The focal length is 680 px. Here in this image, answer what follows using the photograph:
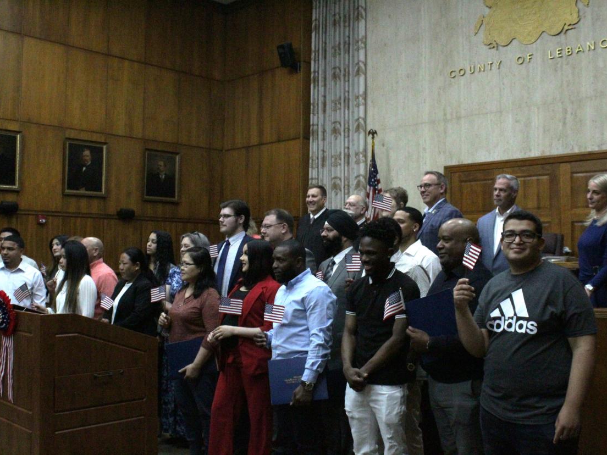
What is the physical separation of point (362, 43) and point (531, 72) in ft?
8.26

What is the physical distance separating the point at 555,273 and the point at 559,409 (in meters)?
0.47

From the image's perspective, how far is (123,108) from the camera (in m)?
9.70

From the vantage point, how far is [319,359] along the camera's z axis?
340 centimetres

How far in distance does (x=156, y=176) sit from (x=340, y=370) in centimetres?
698

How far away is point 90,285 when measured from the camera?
445 centimetres

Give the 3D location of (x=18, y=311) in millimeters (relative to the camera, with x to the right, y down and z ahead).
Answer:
(-1610, 477, 3829)

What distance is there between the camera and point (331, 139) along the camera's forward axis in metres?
9.49

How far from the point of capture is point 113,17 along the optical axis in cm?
968

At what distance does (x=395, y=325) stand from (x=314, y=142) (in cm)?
673

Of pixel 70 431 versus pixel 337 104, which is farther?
pixel 337 104

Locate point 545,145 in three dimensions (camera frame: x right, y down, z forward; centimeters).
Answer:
(269, -92, 751)

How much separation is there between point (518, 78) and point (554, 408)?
6.10 meters

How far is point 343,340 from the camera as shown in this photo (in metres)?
3.34

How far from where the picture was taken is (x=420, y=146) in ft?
28.2

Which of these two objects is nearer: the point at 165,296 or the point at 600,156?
the point at 165,296

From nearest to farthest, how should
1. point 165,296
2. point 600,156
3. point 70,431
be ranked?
point 70,431 → point 165,296 → point 600,156

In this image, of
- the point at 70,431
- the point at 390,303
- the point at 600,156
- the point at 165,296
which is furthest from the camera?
the point at 600,156

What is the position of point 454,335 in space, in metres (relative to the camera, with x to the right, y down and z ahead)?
(0.64, 0.46, 2.87)

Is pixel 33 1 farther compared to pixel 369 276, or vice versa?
pixel 33 1

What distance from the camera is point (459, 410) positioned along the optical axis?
2886 mm

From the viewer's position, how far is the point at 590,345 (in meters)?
2.30

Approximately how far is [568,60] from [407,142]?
220cm
